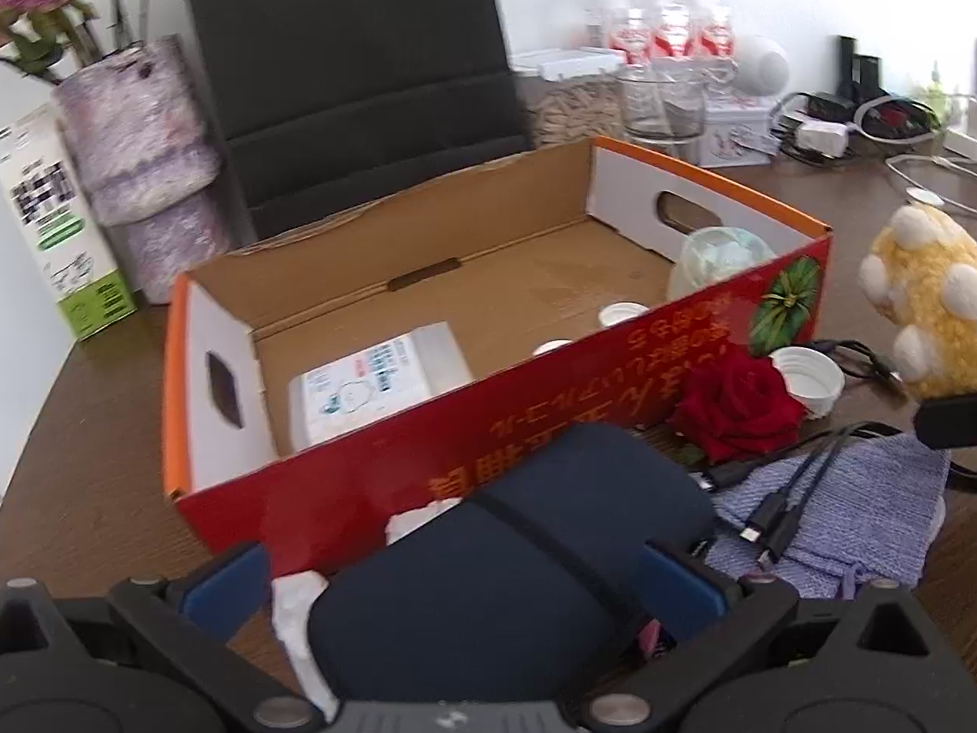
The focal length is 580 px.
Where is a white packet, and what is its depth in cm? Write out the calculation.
Position in the image: (375, 380)
Edge pixels: (290, 417), (459, 349)
Apparent size = √((459 - 290)² + (417 - 349)²) = 182 px
Physical size ≈ 8.3 cm
Distance = focal length · physical size / apparent size = 580 · 8.3 / 182 = 26.5 cm
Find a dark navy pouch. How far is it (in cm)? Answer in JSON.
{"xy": [506, 565], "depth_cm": 15.9}
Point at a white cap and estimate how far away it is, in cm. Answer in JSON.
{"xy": [810, 380], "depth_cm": 24.3}
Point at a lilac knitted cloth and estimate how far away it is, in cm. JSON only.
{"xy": [852, 511], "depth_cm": 18.4}
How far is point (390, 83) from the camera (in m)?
0.431
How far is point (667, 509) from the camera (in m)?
0.180
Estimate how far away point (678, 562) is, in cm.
11.6
